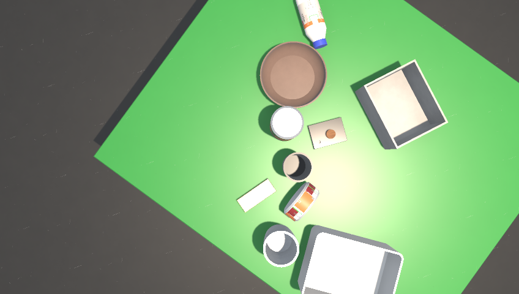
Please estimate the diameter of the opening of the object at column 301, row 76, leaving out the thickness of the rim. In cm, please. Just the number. 13.9
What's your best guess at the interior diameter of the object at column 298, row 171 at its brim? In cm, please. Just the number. 5.3
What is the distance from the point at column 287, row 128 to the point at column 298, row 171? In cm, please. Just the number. 15.2
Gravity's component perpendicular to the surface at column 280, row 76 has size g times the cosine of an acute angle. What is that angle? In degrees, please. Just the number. 0
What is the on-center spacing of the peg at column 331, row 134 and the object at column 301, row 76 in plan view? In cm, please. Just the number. 15.2
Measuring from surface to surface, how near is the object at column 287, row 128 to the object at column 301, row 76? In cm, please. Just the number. 0.5
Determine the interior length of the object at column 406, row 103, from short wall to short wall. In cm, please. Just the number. 13.8
